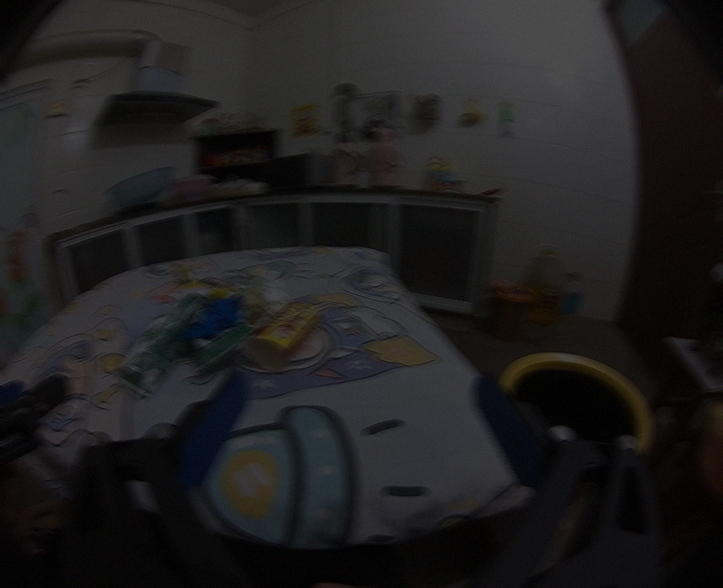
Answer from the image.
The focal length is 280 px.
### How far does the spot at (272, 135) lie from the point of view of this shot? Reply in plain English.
I'd say 2.2 m.

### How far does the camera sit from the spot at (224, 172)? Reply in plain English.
Roughly 2.2 m from the viewpoint.

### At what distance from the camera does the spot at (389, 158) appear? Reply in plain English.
About 1.7 m from the camera.

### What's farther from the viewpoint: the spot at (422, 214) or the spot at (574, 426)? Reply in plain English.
The spot at (422, 214) is more distant.

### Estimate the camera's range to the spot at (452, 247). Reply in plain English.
Estimated at 1.4 m.

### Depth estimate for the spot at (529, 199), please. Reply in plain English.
That's 1.5 m.

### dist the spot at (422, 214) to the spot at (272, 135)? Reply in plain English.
The distance is about 1.8 m.

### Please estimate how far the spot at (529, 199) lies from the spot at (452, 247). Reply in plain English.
I get 0.8 m.

